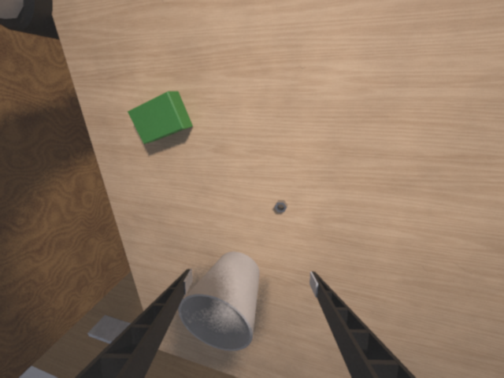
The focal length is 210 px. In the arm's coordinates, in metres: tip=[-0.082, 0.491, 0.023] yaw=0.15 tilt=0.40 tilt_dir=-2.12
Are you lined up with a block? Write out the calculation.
Block: pixel (160, 116)
Spot straight below the gripper: (277, 204)
Error right in the image ≈ -0.129 m
Error up in the image ≈ 0.091 m
Image right, in the arm's axes = (cos(yaw), sin(yaw)) = (cos(0.15), sin(0.15)) = (0.989, 0.149)
Image up, in the arm's axes = (-sin(yaw), cos(yaw)) = (-0.149, 0.989)
Move = error right × image right + error up × image up = -0.129 × (0.989, 0.149) + 0.091 × (-0.149, 0.989) = (-0.141, 0.071) m
New position = tip + move = (-0.082, 0.491) + (-0.141, 0.071) = (-0.223, 0.562) m
Length of the move = √((-0.141)² + 0.071²) = 0.158 m
Lined up (within 0.02 m)? 0.158 ≥ 0.02, so no
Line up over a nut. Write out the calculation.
Nut: pixel (279, 209)
Spot straight below the gripper: (277, 204)
Error right in the image ≈ 0.003 m
Error up in the image ≈ -0.008 m
Image right, in the arm's axes = (cos(yaw), sin(yaw)) = (cos(0.15), sin(0.15)) = (0.989, 0.149)
Image up, in the arm's axes = (-sin(yaw), cos(yaw)) = (-0.149, 0.989)
Move = error right × image right + error up × image up = 0.003 × (0.989, 0.149) + (-0.008) × (-0.149, 0.989) = (0.004, -0.007) m
New position = tip + move = (-0.082, 0.491) + (0.004, -0.007) = (-0.078, 0.484) m
Length of the move = √(0.004² + (-0.007)²) = 0.008 m
Lined up before the move (within 0.02 m)? 0.008 < 0.02, so yes
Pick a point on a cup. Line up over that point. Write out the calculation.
Cup: pixel (216, 316)
Spot straight below the gripper: (277, 204)
Error right in the image ≈ -0.063 m
Error up in the image ≈ -0.155 m
Image right, in the arm's axes = (cos(yaw), sin(yaw)) = (cos(0.15), sin(0.15)) = (0.989, 0.149)
Image up, in the arm's axes = (-sin(yaw), cos(yaw)) = (-0.149, 0.989)
Move = error right × image right + error up × image up = -0.063 × (0.989, 0.149) + (-0.155) × (-0.149, 0.989) = (-0.039, -0.163) m
New position = tip + move = (-0.082, 0.491) + (-0.039, -0.163) = (-0.121, 0.328) m
Length of the move = √((-0.039)² + (-0.163)²) = 0.168 m
Lined up before the move (within 0.02 m)? 0.168 ≥ 0.02, so no
